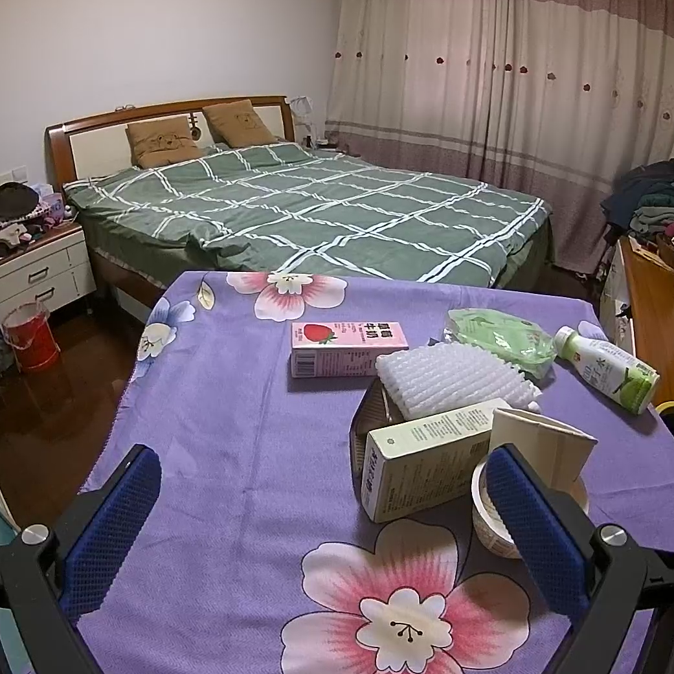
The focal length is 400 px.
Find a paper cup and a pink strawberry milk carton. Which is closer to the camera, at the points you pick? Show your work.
Paper cup: pixel (542, 443), depth ~ 21.8 cm
Pink strawberry milk carton: pixel (348, 350), depth ~ 40.2 cm
Depths: 21.8 < 40.2
Answer: paper cup
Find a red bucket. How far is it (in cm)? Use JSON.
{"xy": [29, 339], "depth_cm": 140.3}
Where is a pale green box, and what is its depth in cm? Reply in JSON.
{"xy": [428, 472], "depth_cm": 26.1}
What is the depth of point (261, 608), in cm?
21.9
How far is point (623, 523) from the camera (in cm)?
24.9
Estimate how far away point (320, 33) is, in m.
2.720
